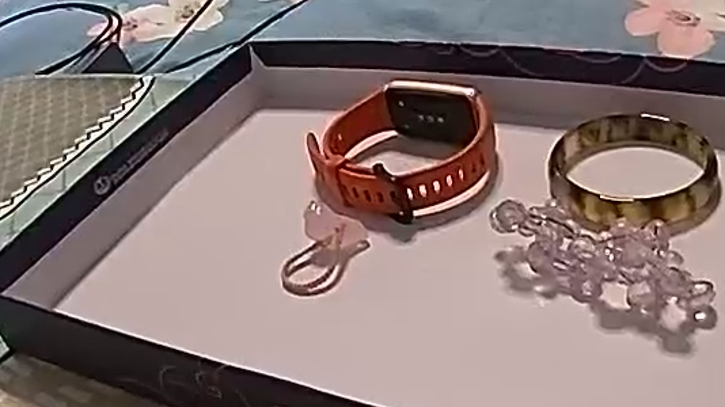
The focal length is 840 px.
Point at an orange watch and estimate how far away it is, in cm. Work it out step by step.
Pixel: (406, 106)
Opposite edges: (321, 187), (490, 112)
Apparent size = √((490 - 321)² + (187 - 112)²) = 185 px
Real size ≈ 7.1 cm
Distance = focal length × real size / apparent size = 840 × 7.1 / 185 = 32.2 cm
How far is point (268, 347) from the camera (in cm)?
26.8
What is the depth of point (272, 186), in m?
0.34
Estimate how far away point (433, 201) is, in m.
0.29
